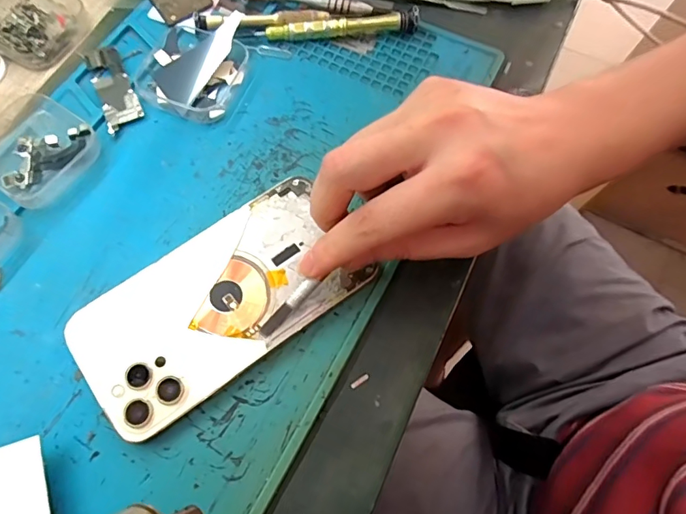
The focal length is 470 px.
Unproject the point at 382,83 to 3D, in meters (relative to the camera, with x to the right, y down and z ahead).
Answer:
(0.025, -0.117, 0.321)

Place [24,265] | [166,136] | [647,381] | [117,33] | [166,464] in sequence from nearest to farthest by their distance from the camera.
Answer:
[166,464], [24,265], [166,136], [117,33], [647,381]

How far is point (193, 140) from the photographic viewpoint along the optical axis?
0.289m

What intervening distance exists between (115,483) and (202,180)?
0.172 metres

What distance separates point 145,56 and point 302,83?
0.112m

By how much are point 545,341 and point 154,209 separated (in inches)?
17.11

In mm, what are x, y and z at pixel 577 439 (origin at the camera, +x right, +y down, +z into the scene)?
(185, 146, 399)

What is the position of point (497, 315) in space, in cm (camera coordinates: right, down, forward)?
(17.8, 6.9, 57.7)

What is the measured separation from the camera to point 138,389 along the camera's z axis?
0.218m

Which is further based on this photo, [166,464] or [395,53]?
[395,53]

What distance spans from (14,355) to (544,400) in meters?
0.470

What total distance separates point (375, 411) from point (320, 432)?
3.0 cm

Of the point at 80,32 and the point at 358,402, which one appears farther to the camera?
the point at 80,32

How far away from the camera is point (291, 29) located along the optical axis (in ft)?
1.049

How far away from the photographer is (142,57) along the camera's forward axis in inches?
12.18

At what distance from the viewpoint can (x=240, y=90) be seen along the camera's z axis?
0.306 m

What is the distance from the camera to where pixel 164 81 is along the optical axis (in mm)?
300

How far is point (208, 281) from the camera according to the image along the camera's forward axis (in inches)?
9.64

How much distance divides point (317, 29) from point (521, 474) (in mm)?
391

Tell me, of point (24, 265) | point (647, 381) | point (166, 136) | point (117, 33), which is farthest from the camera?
point (647, 381)

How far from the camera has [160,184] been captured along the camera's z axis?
0.276 metres

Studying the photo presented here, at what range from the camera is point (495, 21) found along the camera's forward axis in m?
0.353
